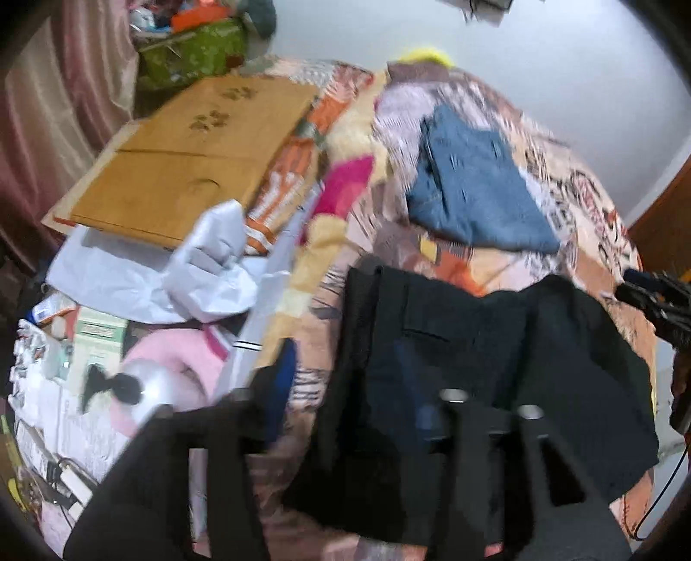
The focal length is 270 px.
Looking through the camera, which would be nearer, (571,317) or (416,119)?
(571,317)

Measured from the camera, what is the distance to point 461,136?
39.1cm

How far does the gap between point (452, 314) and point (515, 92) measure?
157.4 centimetres

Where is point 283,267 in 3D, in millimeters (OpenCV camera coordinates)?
(-66, -11, 273)

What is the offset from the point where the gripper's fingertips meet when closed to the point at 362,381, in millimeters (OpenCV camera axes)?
(9, 26, 15)

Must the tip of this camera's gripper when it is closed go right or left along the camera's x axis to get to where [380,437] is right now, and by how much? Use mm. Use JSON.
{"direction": "right", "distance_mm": 19}

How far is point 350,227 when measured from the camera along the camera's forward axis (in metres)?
0.214

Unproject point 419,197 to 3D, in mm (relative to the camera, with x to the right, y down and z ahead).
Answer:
(84, -93, 290)

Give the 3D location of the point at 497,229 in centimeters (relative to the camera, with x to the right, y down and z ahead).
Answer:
(19.8, -6.4, 30.6)

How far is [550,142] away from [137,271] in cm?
97.4

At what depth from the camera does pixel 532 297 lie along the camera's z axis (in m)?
0.214

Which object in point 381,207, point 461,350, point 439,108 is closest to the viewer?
point 461,350

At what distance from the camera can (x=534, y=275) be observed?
27.2cm

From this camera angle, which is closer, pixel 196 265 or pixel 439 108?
pixel 196 265

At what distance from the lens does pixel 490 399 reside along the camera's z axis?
157 millimetres

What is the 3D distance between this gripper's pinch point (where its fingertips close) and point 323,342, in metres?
0.036

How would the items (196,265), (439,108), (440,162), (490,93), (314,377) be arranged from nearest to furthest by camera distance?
(314,377) < (196,265) < (440,162) < (439,108) < (490,93)

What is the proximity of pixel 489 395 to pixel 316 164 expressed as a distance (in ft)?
1.408

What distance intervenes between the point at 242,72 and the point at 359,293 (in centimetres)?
83.0

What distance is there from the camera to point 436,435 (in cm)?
6.2

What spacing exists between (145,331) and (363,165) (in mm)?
349

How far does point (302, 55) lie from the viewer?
1043mm

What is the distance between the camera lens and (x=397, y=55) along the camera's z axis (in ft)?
3.242

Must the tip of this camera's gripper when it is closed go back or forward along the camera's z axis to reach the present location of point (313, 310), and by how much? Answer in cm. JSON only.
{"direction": "forward", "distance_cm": 3.9}

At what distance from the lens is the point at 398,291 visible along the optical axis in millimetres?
181

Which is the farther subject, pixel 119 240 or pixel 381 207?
pixel 119 240

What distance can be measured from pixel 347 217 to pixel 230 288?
5.87 inches
